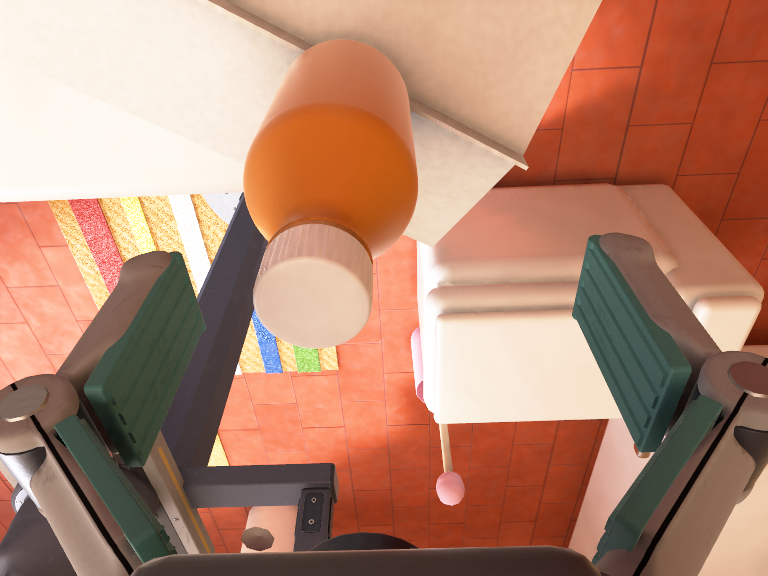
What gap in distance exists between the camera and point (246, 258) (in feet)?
3.434

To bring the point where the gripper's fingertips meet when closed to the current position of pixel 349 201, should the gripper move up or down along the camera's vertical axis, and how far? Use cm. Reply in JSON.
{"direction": "up", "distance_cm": 2.3}

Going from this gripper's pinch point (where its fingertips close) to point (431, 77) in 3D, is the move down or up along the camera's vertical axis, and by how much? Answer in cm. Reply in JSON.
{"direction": "up", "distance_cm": 10.2}

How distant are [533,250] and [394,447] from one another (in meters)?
1.219

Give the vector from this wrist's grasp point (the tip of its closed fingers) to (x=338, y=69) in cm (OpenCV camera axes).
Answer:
(-1.7, -7.8, 6.1)

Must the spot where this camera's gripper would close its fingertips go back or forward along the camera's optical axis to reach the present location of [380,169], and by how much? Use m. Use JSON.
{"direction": "forward", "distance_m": 0.029}

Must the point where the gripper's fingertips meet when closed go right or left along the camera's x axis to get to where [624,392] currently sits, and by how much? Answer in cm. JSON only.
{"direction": "right", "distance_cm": 5.0}

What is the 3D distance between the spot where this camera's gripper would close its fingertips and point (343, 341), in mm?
20

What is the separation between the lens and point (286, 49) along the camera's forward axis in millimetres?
256

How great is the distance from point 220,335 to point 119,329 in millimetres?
798

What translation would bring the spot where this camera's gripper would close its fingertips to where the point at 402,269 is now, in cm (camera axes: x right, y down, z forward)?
(5.4, -5.3, 146.2)

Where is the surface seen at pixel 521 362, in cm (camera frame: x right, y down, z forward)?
(28.3, 15.3, 111.6)

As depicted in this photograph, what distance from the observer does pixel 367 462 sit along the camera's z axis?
2.170 meters

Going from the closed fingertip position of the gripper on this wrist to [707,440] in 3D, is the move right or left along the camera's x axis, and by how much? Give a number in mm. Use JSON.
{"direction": "right", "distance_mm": 48}

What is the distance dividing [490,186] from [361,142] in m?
0.159

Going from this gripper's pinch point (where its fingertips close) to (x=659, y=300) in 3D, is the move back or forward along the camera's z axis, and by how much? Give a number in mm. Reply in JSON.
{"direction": "back", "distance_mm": 31}

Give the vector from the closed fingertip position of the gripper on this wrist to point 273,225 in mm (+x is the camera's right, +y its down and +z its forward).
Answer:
(-33, -17, 26)

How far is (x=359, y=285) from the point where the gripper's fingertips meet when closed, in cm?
0.8

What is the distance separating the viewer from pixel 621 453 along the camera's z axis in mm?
1699

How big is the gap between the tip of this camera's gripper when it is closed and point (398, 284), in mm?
1496
